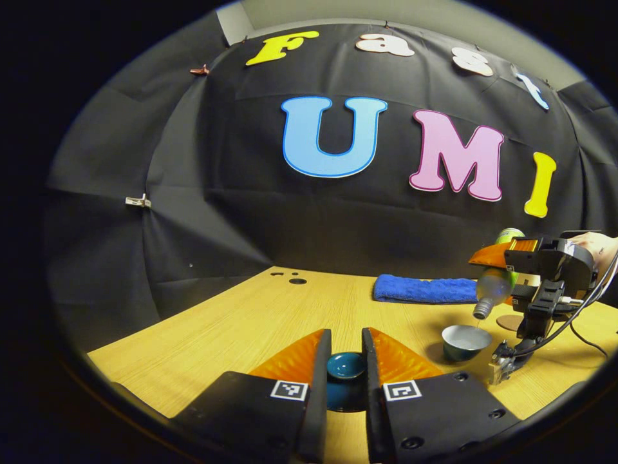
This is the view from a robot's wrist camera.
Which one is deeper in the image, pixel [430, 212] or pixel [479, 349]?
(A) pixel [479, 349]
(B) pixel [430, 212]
B
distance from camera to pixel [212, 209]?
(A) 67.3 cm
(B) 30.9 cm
A
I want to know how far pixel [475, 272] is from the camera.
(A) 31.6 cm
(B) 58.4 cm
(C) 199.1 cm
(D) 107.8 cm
B
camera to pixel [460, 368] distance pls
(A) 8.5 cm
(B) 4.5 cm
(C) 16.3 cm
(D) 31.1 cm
C
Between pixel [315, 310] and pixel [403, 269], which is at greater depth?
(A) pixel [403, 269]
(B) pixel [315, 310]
A
